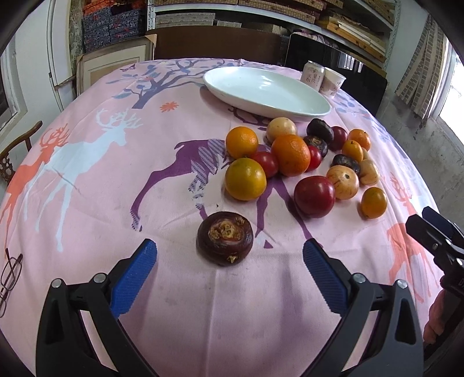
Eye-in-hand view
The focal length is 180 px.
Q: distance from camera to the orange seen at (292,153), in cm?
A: 16.9 cm
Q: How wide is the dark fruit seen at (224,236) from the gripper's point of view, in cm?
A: 4.0 cm
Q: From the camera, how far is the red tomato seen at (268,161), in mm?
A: 173 mm
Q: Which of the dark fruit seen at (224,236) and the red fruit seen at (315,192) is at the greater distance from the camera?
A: The red fruit
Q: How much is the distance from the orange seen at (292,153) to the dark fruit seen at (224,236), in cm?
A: 10.6 cm
